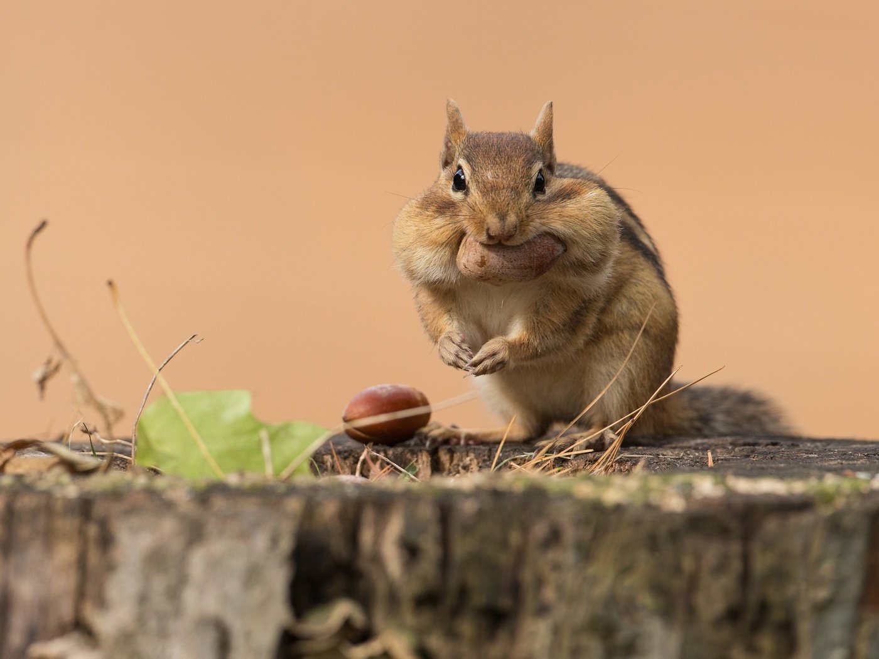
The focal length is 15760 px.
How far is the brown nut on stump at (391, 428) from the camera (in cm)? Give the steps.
Endpoints: (342, 415), (430, 415)
True size ≈ 2.3 cm
Apparent size = 430 - 342 = 88 px
Depth = focal length · true size / apparent size = 15760 · 2.3 / 88 = 411.9 cm
